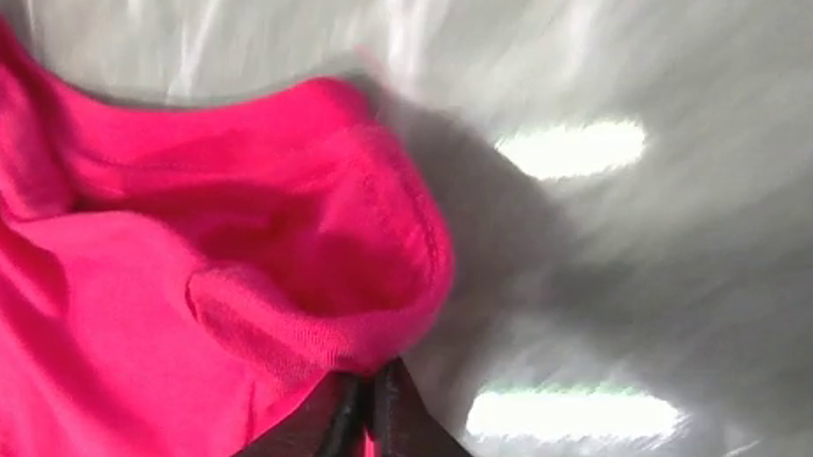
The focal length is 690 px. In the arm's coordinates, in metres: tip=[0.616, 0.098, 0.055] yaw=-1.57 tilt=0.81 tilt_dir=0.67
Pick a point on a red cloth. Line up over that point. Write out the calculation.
Red cloth: pixel (176, 266)
Going straight down, the gripper lands at: (443, 329)
Gap right in the image: about -0.077 m
Gap up in the image: about 0.010 m
Image right, in the arm's axes = (cos(yaw), sin(yaw)) = (cos(-1.57), sin(-1.57)) = (0.001, -1.000)
Image up, in the arm's axes = (-sin(yaw), cos(yaw)) = (1.000, 0.001)
Move = gap right * image right + gap up * image up = -0.077 * (0.001, -1.000) + 0.010 * (1.000, 0.001) = (0.010, 0.077) m
Target = tip + move = (0.616, 0.098) + (0.010, 0.077) = (0.626, 0.175) m
Distance to move = sqrt(0.010^2 + 0.077^2) = 0.078 m
Lined up to begin with (within 0.02 m)? 0.078 >= 0.02, so no
